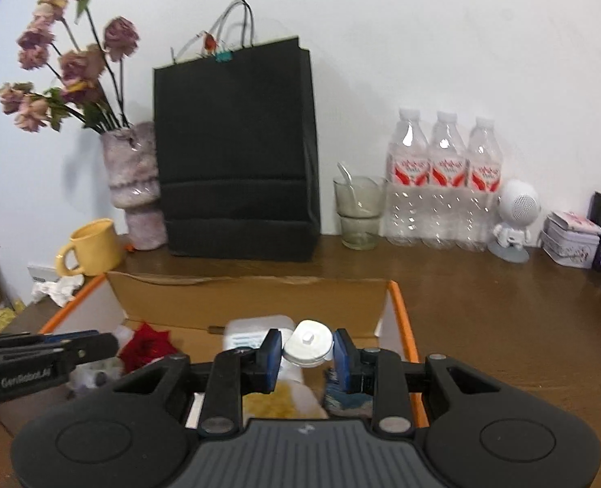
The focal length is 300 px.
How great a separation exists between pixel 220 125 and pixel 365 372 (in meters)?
0.405

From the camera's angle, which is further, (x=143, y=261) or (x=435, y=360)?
(x=143, y=261)

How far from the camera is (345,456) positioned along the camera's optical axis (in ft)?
0.145

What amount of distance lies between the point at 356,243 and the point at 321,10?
0.405 meters

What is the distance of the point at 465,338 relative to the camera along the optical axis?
0.919 feet

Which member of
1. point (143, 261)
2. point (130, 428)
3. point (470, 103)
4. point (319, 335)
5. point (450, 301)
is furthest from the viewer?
point (143, 261)

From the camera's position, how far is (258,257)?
0.473 meters

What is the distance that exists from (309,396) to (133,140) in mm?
489

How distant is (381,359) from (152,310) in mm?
312

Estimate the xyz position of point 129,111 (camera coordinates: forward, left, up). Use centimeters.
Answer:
(53.2, 36.8, 29.3)

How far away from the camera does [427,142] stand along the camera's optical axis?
0.428m

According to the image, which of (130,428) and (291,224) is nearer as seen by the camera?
(130,428)

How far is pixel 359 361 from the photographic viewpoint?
9.7 centimetres

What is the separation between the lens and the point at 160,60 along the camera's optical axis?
472 mm

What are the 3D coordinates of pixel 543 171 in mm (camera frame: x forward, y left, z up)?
(409, -441, 143)

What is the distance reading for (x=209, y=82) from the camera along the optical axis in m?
0.385

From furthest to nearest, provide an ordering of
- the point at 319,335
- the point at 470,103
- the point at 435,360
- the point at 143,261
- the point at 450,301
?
the point at 143,261 → the point at 470,103 → the point at 450,301 → the point at 319,335 → the point at 435,360

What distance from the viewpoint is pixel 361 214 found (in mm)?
465

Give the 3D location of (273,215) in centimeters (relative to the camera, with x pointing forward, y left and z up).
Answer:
(43.9, 3.9, 4.2)

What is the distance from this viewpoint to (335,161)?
504 mm

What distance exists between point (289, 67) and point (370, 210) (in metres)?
0.245

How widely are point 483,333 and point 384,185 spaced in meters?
0.278

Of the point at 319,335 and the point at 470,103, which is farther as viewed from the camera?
the point at 470,103
